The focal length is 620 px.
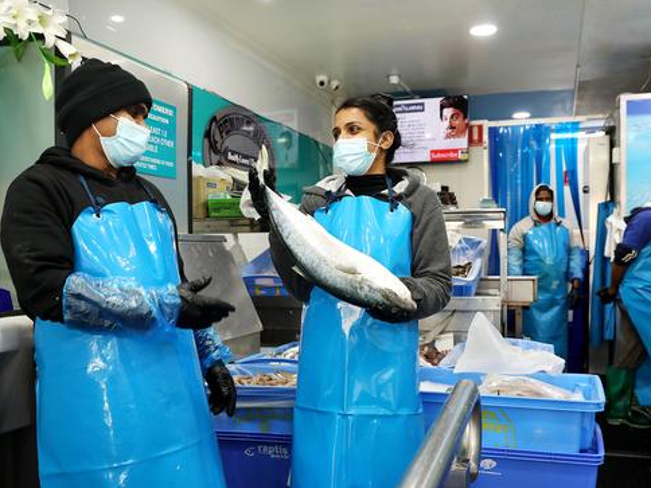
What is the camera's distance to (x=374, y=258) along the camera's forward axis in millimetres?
1706

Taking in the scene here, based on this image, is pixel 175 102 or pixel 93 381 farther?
pixel 175 102

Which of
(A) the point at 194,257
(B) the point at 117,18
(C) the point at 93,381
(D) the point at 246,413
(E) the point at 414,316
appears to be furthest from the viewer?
(B) the point at 117,18

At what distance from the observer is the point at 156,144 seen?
2633 mm

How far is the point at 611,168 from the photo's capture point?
6.31m

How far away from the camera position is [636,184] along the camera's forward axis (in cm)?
523

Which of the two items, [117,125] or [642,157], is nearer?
[117,125]

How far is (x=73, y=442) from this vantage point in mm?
1288

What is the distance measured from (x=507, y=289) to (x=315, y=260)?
317cm

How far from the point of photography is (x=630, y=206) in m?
5.25

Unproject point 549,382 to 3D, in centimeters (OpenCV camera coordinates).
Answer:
(69, 43, 192)

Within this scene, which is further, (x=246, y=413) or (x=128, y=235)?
(x=246, y=413)

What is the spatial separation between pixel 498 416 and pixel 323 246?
2.34ft

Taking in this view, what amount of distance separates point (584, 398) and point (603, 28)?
3.92 meters

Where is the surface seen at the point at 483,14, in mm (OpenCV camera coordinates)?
(1195, -1738, 4683)

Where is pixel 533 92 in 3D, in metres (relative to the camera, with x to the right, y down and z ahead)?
(2.44, -1.79, 7.29)

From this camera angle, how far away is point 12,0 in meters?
1.88

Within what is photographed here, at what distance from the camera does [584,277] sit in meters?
6.42

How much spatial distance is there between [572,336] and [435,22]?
11.8ft

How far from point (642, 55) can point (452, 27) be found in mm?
1771

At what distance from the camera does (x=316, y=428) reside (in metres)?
1.64

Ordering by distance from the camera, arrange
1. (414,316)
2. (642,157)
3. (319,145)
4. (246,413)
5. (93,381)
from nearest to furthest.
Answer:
(93,381) → (414,316) → (246,413) → (642,157) → (319,145)

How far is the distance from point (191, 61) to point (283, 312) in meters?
2.10
